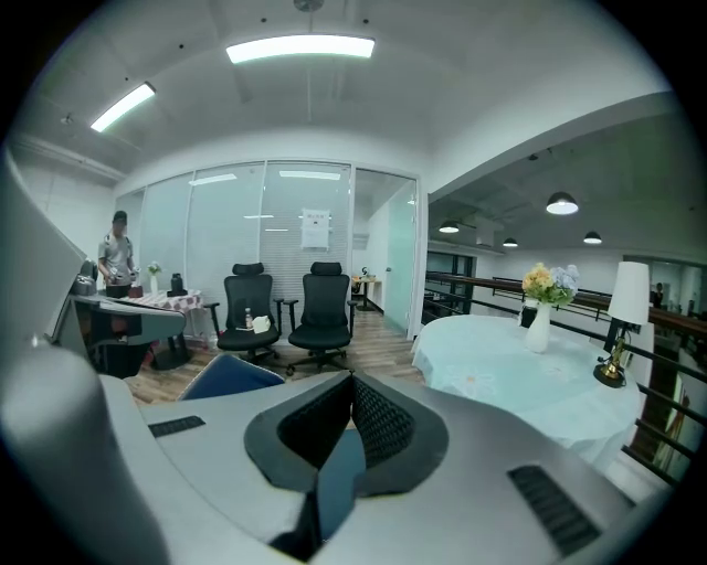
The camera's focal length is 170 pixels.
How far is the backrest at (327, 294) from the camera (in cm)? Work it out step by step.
True size ≈ 45.0 cm
Opposite edges: (305, 293), (347, 295)
Apparent size = √((347 - 305)² + (295 - 293)²) = 42 px
Depth = focal length · true size / apparent size = 170 · 45.0 / 42 = 182.1 cm
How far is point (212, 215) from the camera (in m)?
1.621
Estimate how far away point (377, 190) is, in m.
2.401
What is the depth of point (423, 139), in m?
1.994
